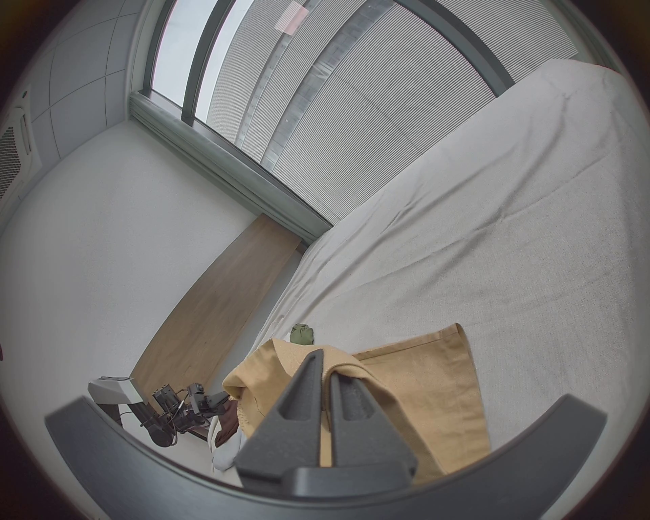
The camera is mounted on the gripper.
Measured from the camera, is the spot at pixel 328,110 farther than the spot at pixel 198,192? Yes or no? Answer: No
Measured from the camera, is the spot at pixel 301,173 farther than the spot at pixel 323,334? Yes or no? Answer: Yes
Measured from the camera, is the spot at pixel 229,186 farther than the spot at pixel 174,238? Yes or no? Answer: Yes
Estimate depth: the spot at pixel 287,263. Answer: Roughly 1292 millimetres from the viewpoint.
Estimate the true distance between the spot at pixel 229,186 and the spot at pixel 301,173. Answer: About 587 millimetres, straight-line.
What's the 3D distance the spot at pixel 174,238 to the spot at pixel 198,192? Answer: The distance is about 446 millimetres.
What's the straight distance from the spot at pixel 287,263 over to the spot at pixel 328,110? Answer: roughly 1026 millimetres
